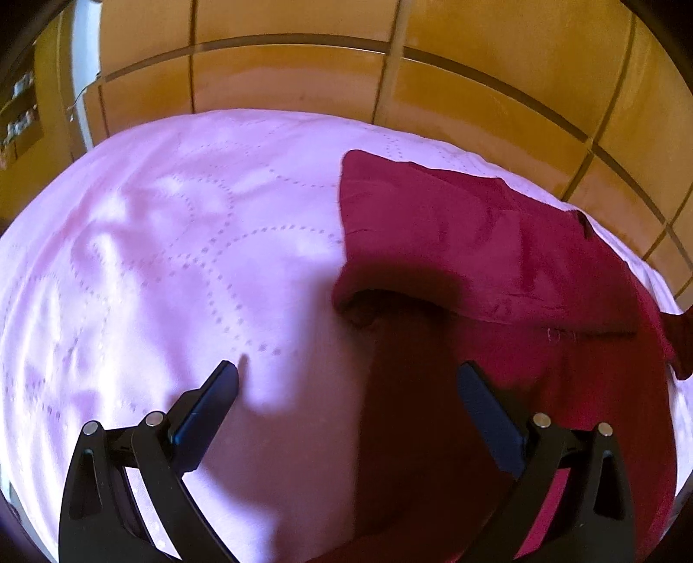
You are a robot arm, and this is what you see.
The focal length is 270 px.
the spot at pixel <392, 314> depth: 0.148 m.
farther from viewpoint the spot at pixel <267, 189> vs the garment at pixel <477, 243>: The spot at pixel <267, 189>.
shallower of the spot at pixel <465, 239> and the spot at pixel <269, 406>: The spot at pixel <269, 406>.
